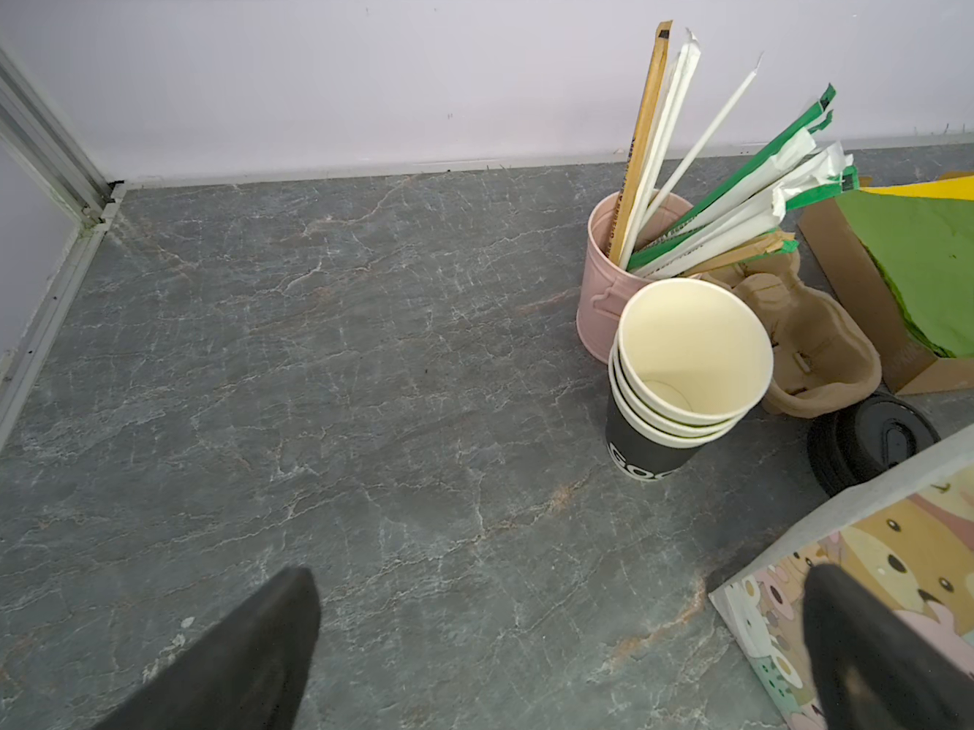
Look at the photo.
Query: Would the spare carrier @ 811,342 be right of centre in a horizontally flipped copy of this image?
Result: no
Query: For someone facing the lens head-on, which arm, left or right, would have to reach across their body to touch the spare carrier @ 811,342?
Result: right
